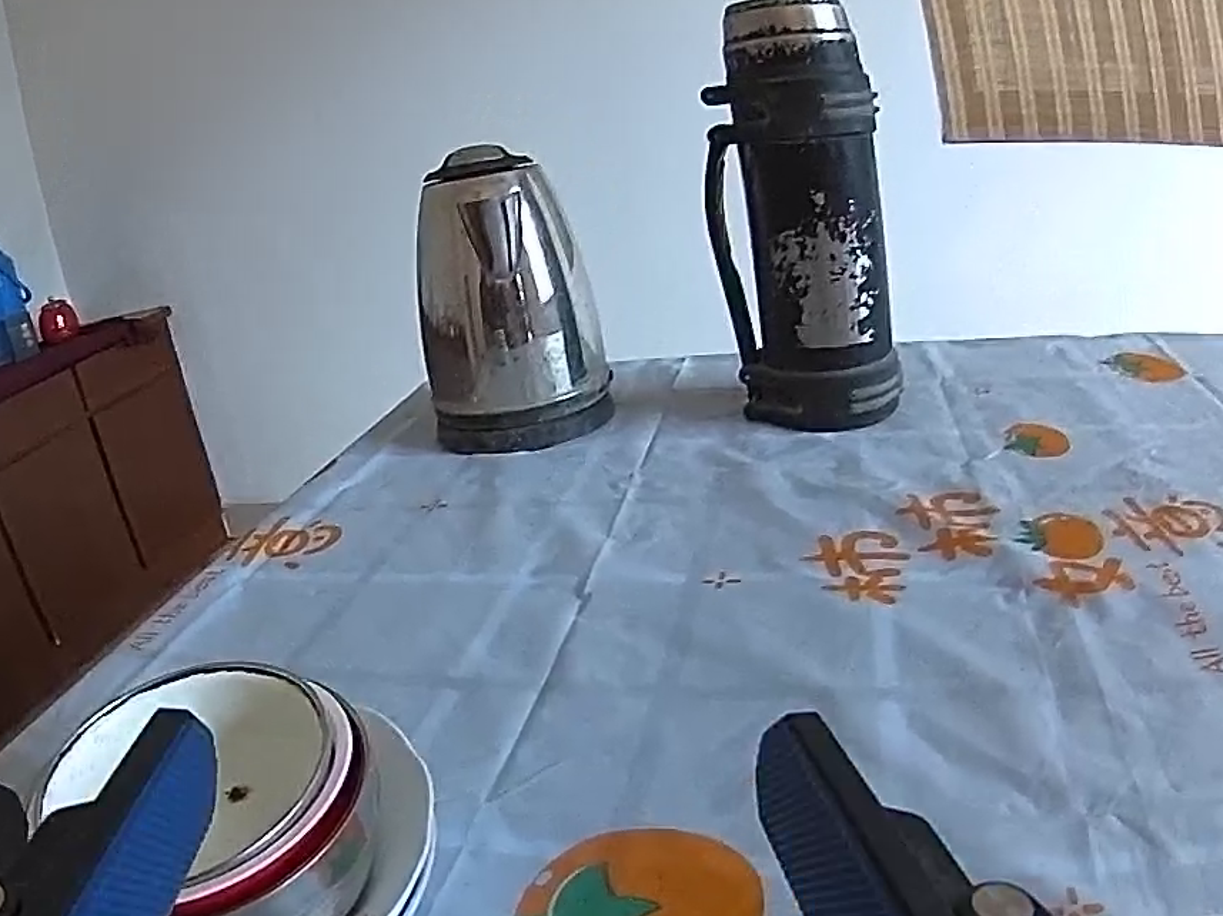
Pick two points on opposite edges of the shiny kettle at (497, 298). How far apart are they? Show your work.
Physical span ≈ 14.5 cm
Endpoints: (420, 311), (589, 283)
Span in pixels = √((589 − 420)² + (311 − 283)²) = 171 px
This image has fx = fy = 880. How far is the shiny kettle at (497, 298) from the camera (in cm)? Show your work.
Depth = focal length × physical span / span in pixels = 880 × 14.5 / 171 = 74.6 cm
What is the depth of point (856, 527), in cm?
49.4
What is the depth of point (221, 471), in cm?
271.7
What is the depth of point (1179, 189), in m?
1.38
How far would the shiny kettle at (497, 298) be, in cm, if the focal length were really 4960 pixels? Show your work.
Depth = focal length × physical span / span in pixels = 4960 × 14.5 / 171 = 420.6 cm
